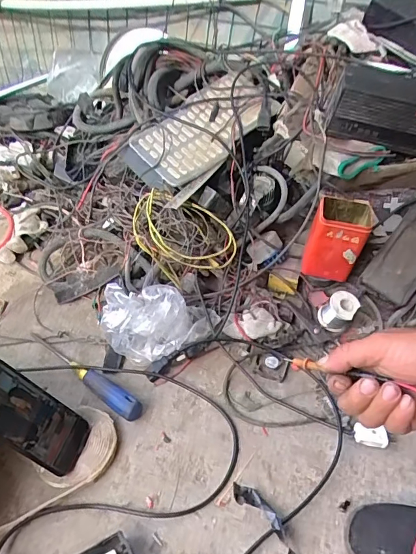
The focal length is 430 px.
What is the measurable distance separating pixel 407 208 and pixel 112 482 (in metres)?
0.708

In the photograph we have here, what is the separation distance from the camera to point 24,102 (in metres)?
1.106

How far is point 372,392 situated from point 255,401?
0.306 meters

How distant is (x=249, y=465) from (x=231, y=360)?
171 mm

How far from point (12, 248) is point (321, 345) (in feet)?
2.022

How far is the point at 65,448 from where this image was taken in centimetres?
56.5

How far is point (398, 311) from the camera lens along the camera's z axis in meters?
0.768

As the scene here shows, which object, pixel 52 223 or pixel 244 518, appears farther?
pixel 52 223

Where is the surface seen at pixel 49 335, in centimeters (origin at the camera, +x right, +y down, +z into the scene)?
(-27.2, 10.1, 73.7)

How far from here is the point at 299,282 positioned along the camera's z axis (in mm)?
836

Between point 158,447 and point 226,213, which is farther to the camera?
point 226,213

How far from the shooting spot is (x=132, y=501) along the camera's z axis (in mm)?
557

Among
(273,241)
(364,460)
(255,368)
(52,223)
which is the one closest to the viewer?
(364,460)

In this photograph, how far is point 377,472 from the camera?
1.937ft

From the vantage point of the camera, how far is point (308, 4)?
0.867 m

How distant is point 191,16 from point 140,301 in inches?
26.69

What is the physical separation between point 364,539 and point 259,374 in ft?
0.883

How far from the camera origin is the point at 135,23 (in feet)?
3.375

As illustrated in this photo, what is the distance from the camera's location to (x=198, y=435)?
2.044 feet

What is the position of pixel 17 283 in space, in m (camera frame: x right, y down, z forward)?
(-0.365, 0.012, 0.824)

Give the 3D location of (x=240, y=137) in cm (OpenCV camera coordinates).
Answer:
(6.3, -26.8, 82.3)

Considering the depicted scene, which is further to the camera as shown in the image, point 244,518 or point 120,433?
point 120,433

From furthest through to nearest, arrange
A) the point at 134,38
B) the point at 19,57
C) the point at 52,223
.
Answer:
the point at 19,57 > the point at 134,38 > the point at 52,223
